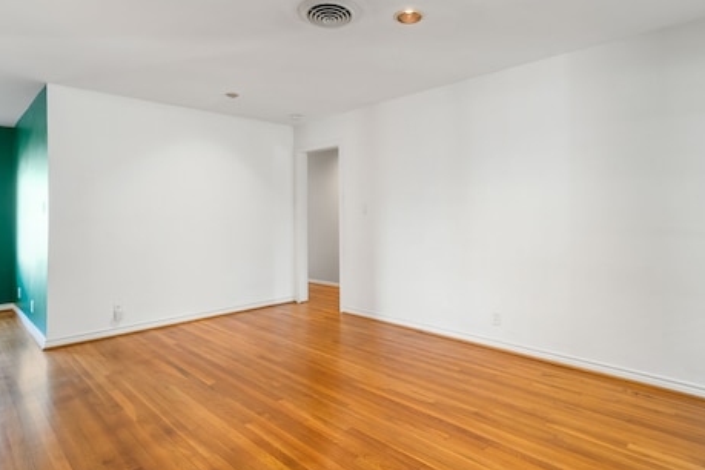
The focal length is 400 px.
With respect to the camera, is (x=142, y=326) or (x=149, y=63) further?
(x=142, y=326)

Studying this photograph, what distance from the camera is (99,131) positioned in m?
4.35

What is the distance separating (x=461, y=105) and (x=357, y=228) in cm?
201

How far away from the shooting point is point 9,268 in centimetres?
601

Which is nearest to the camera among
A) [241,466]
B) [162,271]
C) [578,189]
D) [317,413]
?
[241,466]

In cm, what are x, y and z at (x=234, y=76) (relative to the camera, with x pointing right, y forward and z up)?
(-108, 379, 148)

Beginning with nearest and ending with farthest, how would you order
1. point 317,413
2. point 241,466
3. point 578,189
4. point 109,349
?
point 241,466, point 317,413, point 578,189, point 109,349

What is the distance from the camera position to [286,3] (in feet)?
8.08

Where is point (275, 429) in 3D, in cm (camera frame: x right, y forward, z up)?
(-45, 247, -116)

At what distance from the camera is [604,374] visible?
3052 mm

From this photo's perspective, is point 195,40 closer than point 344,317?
Yes

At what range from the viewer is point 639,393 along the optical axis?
2.73m

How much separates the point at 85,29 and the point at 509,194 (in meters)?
3.50

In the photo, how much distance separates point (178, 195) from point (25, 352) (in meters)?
2.08

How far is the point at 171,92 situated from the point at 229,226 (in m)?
1.75

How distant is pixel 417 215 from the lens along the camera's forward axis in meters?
4.46

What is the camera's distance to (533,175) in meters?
3.45

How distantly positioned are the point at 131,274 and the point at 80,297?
49cm

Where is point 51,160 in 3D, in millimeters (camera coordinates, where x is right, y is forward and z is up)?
(-2887, 4094, 727)

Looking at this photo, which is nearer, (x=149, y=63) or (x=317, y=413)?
(x=317, y=413)

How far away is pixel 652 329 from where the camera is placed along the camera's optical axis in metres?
2.81

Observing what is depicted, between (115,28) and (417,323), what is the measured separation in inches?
147

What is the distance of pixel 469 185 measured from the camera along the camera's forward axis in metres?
3.94
